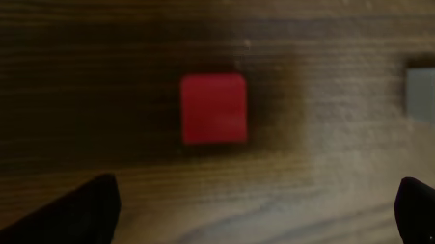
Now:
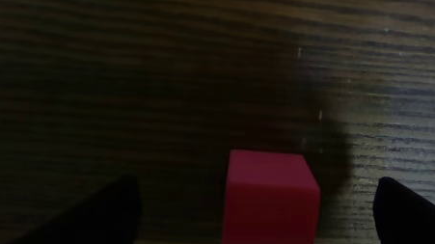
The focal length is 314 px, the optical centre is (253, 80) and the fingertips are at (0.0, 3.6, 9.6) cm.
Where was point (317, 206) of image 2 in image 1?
[245, 94]
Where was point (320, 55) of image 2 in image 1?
[242, 0]
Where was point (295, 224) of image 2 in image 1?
[233, 104]
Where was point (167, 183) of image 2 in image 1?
[142, 105]
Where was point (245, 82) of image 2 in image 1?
[190, 25]
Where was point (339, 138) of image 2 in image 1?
[264, 59]
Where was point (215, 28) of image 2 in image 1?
out of view
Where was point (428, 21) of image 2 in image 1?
out of view
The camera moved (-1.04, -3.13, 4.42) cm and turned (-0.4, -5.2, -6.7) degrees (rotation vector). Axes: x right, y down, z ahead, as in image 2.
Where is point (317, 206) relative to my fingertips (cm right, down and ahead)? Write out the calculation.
In image 1: (245, 94)
Lens distortion: small
Corrected for the turn = (245, 94) rotated by (0.4, 5.2, 6.7) degrees = (272, 92)
Disparity in y = 92 - 206 = -114 px
Pixels from centre = 92 - 80 = 12 px
Depth = (focal length * move down - pixels from centre * move ahead) / disparity = (314 * (-3.13) - 12 * 4.42) / (-114) = (-982.82 - 53.04) / (-114) = -1035.86 / (-114) = 9.1 cm
Right of the camera = (x - centre x) * depth / focal length = (317 - 253) * 9.1 / 314 = 1.9 cm
Down from the camera = (y - centre y) * depth / focal length = (206 - 80) * 9.1 / 314 = 3.7 cm
Offset = (right, down, depth) - fingertips = (1.9, 3.7, 9.1) - (0.0, 3.6, 9.6) = (1.9, 0.1, -0.5) cm
Between the fingers? yes
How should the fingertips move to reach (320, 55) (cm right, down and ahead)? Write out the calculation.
In image 1: (242, 0)
Lens distortion: small
Corrected for the turn = (242, 0) rotated by (0.4, 5.2, 6.7) degrees = (280, -2)
Disparity in y = -2 - 55 = -57 px
Pixels from centre = -2 - 80 = -82 px
Depth = (focal length * move down - pixels from centre * move ahead) / disparity = (314 * (-3.13) - (-82) * 4.42) / (-57) = (-982.82 - (-362.44)) / (-57) = -620.38 / (-57) = 10.9 cm
Right of the camera = (x - centre x) * depth / focal length = (320 - 253) * 10.9 / 314 = 2.3 cm
Down from the camera = (y - centre y) * depth / focal length = (55 - 80) * 10.9 / 314 = -0.9 cm
Offset = (right, down, depth) - fingertips = (2.3, -0.9, 10.9) - (0.0, 3.6, 9.6) = (2.3, -4.5, 1.3) cm
Between the fingers? no
